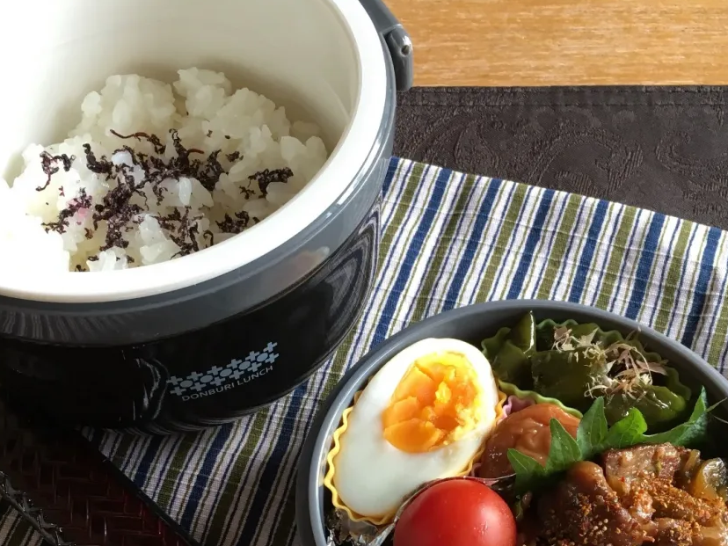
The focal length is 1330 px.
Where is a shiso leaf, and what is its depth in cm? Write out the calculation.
Position in the image: (602, 442)
Edges: (513, 465), (710, 409)
Size in pixels = √((710 - 513)² + (465 - 409)²) = 205 px
Actual size ≈ 4.9 cm
Depth = focal length · actual size / size in pixels = 1330 · 4.9 / 205 = 31.8 cm
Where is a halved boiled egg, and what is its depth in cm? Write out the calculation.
Position in the image: (413, 425)
Edges: (338, 505), (481, 353)
Size in pixels = √((481 - 338)² + (505 - 353)²) = 209 px
Actual size ≈ 5.1 cm
Depth = focal length · actual size / size in pixels = 1330 · 5.1 / 209 = 32.5 cm
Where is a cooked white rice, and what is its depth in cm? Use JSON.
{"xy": [144, 176], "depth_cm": 35.1}
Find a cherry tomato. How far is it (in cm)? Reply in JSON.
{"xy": [455, 534], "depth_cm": 30.3}
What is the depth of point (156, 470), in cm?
35.9
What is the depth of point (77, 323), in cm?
28.7
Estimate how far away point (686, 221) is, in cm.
39.4
